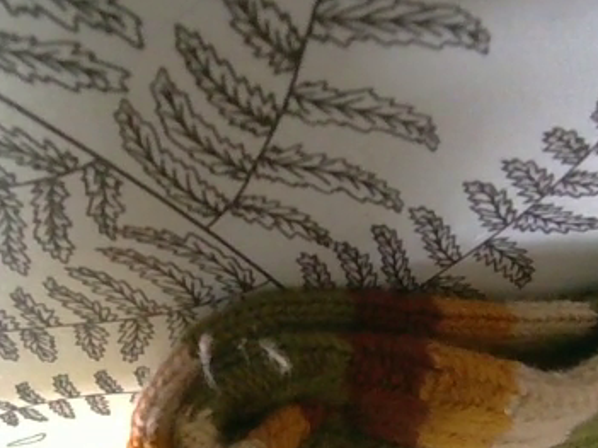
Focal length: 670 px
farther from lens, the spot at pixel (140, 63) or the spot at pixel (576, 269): The spot at pixel (576, 269)
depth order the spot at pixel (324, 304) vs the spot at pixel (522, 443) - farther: The spot at pixel (522, 443)
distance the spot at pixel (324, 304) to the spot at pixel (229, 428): 17 mm
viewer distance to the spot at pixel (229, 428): 71 mm
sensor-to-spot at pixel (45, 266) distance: 63 mm
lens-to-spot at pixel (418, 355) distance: 76 mm
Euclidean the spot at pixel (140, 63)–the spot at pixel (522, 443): 77 mm
